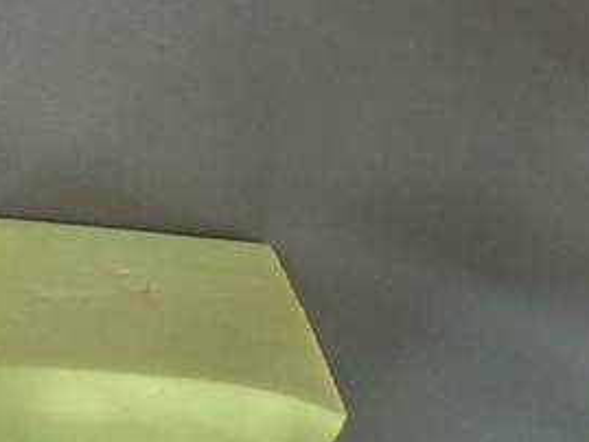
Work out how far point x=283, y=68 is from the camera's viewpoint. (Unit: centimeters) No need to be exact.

Approximately 18 cm.

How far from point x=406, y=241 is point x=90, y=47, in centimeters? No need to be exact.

About 8 cm, straight-line.

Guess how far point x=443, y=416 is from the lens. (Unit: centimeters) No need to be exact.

Estimated at 22 cm.

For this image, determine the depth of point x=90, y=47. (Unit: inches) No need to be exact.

About 6 in.

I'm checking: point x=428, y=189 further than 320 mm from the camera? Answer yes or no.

no

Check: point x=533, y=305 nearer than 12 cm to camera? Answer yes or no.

no

